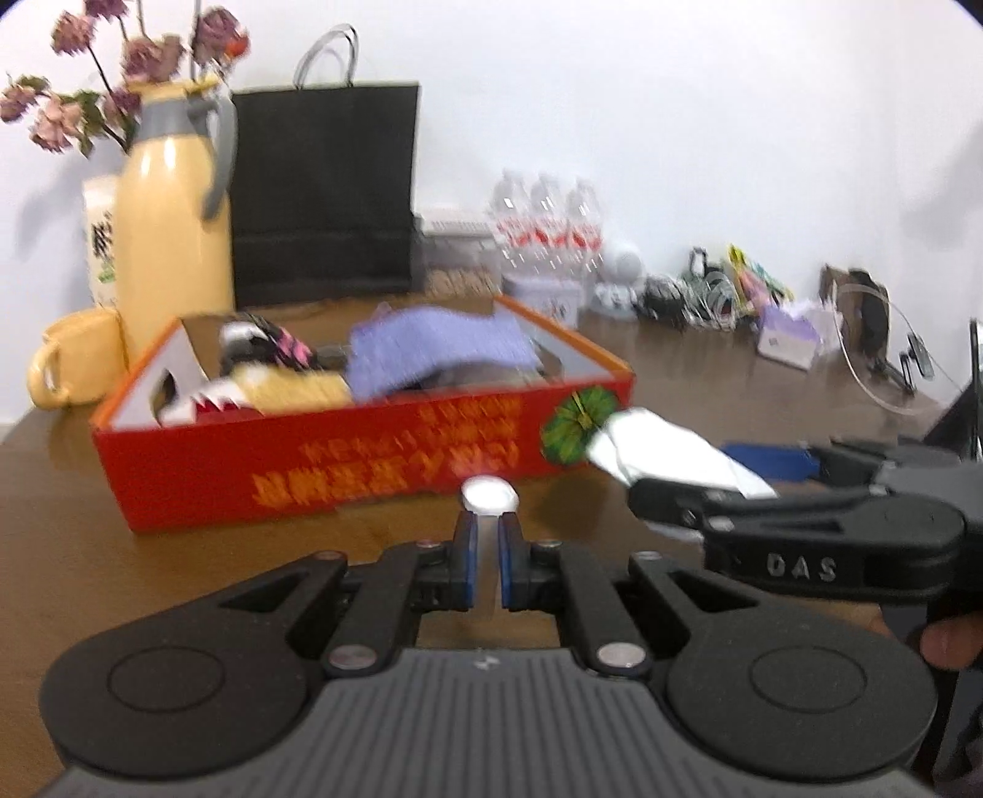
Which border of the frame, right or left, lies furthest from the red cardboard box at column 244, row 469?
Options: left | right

right

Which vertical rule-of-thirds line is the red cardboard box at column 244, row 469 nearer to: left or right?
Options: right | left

left

